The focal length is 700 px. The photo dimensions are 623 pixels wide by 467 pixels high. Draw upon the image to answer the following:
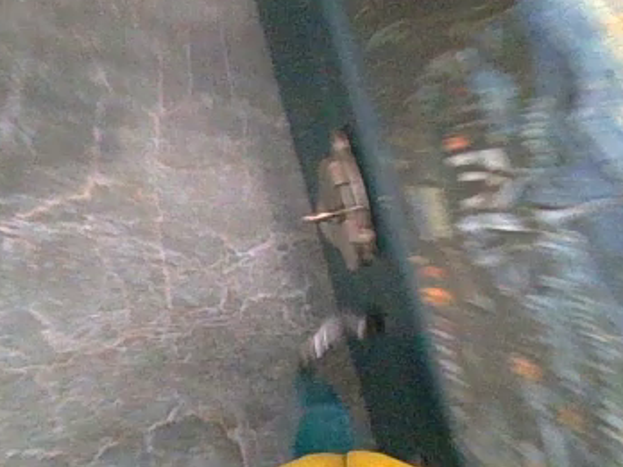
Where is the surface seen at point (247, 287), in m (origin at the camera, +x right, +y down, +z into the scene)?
(-0.016, 0.013, 0.176)

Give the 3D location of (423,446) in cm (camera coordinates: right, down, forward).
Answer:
(1.9, 3.7, 12.0)

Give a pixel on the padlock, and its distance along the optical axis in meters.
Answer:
(342, 183), 0.119 meters

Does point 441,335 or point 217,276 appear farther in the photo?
point 217,276

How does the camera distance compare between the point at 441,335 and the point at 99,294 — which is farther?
the point at 99,294

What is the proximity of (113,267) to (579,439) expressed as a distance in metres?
0.114

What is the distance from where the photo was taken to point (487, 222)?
0.354 ft

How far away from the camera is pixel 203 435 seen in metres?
0.169

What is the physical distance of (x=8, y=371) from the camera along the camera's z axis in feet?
0.545

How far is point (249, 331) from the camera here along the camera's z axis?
174 millimetres

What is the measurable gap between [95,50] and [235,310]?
75 mm

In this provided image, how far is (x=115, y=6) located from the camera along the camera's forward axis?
0.601ft

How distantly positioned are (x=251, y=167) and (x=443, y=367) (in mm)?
93

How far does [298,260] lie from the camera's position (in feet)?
0.587

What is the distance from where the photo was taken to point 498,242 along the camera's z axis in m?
0.107

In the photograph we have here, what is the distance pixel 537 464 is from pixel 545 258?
0.031 meters

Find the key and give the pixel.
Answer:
(319, 217)

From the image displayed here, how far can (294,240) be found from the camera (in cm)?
17.9
